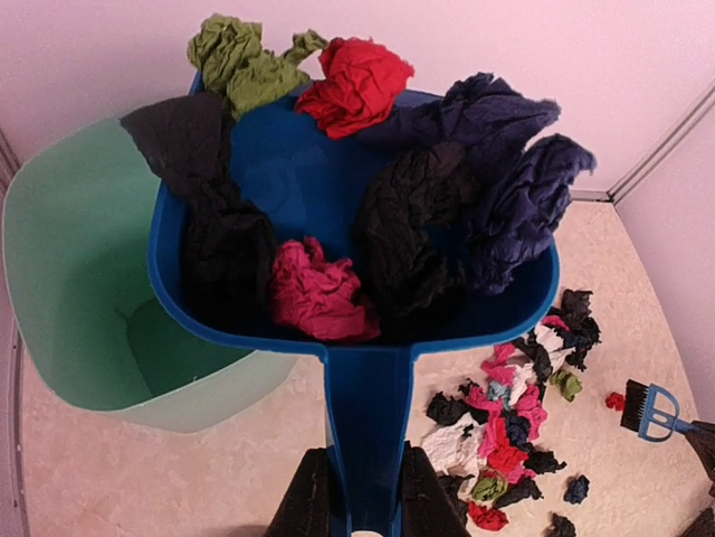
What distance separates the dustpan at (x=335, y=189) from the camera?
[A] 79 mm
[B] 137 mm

[B]

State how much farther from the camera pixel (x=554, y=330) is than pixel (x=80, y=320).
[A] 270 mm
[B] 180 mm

[A]

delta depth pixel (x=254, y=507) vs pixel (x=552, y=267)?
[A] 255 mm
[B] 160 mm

[A]

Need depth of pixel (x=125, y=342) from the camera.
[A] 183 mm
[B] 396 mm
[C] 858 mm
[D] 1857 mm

[B]

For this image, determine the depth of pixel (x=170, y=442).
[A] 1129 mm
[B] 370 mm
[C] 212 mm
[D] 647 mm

[B]

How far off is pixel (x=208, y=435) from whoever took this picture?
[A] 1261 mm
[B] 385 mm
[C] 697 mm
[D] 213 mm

[B]

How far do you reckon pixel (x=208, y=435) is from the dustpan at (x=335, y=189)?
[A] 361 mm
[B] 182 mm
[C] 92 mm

[A]

